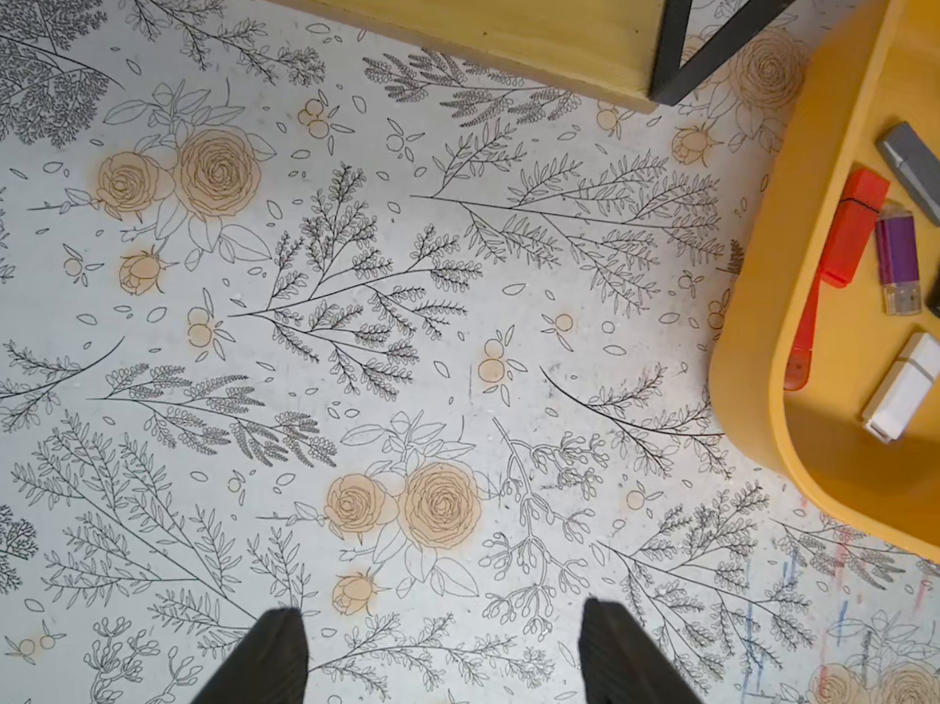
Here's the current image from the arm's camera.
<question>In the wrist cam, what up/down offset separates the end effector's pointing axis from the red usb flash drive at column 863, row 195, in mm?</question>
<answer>21 mm up</answer>
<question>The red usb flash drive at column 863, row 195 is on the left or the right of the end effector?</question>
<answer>right</answer>
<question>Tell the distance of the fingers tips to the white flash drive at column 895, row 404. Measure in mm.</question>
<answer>285 mm</answer>
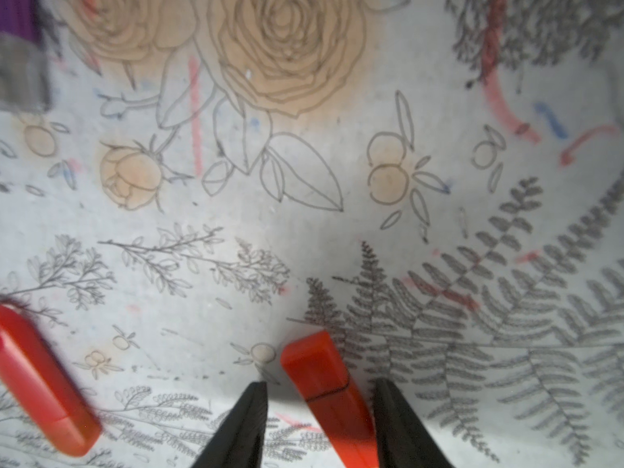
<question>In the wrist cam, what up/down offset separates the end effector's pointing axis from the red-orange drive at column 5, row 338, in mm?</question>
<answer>20 mm up</answer>
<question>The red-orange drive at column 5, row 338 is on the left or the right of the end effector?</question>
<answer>left</answer>
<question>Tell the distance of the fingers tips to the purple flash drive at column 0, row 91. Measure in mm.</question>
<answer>119 mm</answer>
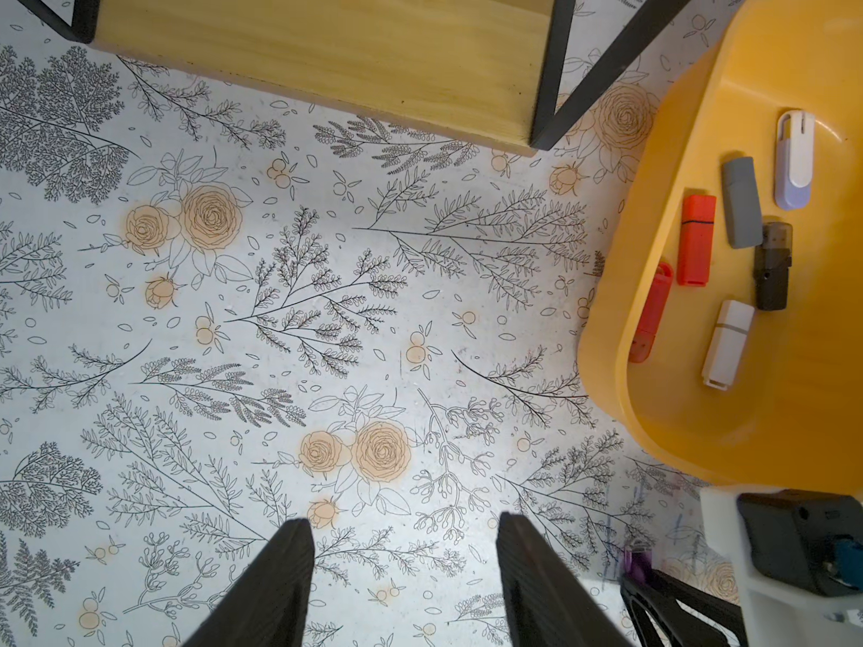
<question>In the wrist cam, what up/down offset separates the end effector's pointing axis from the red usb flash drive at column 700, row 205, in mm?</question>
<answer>46 mm up</answer>
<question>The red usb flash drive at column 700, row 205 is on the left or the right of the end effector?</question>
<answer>right</answer>
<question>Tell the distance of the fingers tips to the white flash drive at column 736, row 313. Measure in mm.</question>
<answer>270 mm</answer>
